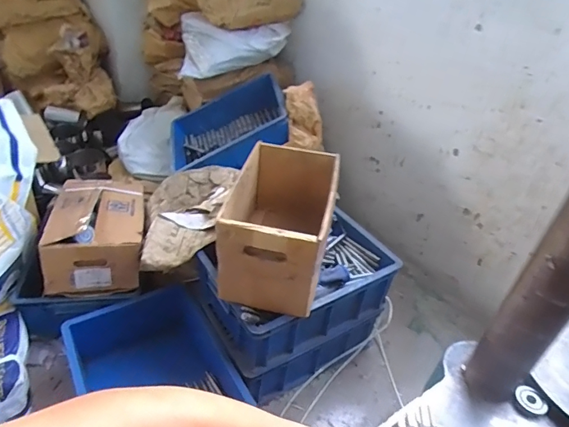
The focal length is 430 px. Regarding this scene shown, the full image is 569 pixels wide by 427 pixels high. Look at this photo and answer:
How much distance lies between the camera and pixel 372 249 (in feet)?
3.417

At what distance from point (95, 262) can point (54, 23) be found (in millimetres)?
1229

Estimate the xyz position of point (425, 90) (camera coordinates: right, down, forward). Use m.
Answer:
(0.383, -0.336, 1.191)

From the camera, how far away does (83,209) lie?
1.003 metres

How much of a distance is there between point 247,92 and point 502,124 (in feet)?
2.620

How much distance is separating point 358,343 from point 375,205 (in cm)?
54.5

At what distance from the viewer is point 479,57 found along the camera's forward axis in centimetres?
105.8

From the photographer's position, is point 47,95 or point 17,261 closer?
point 17,261

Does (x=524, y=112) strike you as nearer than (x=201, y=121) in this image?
Yes

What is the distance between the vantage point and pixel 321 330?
94.9cm

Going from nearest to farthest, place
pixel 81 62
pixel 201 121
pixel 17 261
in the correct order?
pixel 17 261 < pixel 201 121 < pixel 81 62

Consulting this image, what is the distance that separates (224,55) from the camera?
1.408 m

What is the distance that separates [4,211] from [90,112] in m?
0.857

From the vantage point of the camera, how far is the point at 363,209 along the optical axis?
1499mm

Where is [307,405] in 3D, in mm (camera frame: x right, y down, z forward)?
(53, 449, 1007)

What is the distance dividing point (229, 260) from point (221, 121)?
2.766 ft

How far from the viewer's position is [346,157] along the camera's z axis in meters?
1.508

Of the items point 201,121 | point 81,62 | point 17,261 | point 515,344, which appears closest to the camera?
point 515,344

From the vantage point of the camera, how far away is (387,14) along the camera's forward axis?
1.204 meters

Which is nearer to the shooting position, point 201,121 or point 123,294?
point 123,294

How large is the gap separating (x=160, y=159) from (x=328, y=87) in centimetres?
65.0

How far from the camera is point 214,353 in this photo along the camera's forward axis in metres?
0.982

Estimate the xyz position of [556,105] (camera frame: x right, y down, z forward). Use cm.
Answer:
(59.3, -23.6, 96.9)
